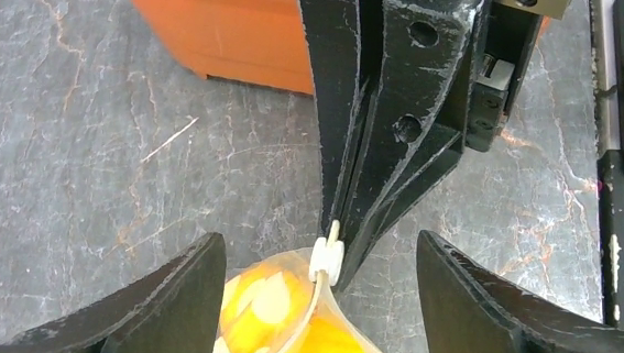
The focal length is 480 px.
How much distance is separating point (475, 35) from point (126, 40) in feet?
1.62

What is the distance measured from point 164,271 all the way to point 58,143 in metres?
0.44

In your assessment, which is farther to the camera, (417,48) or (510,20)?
(510,20)

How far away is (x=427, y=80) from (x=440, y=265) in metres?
0.05

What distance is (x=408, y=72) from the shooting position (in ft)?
0.42

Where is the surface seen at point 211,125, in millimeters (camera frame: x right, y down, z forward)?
(-97, -49, 470)

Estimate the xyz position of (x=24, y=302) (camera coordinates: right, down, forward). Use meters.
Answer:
(-0.251, 0.111, 0.419)

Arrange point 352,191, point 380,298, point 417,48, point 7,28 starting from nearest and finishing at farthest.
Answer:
1. point 417,48
2. point 352,191
3. point 380,298
4. point 7,28

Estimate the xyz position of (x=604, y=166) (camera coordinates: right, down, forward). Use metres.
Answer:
(0.252, -0.009, 0.399)

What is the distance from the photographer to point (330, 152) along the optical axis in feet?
0.53

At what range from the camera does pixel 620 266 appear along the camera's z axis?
0.36 m

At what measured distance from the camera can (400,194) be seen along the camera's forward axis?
191 millimetres

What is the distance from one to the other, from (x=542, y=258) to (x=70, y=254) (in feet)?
1.33

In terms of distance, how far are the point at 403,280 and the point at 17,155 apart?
40.2 cm

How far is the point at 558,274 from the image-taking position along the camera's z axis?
36.4 centimetres

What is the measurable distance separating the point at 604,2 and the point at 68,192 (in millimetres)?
557

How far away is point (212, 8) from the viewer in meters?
0.35

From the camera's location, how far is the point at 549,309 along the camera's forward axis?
8.6 cm

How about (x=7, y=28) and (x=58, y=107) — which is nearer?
(x=58, y=107)

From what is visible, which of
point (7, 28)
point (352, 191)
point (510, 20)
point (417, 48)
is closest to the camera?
point (417, 48)

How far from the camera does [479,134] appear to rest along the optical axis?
18.4 centimetres

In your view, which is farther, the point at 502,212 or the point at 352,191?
the point at 502,212

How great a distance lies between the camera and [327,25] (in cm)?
13.4
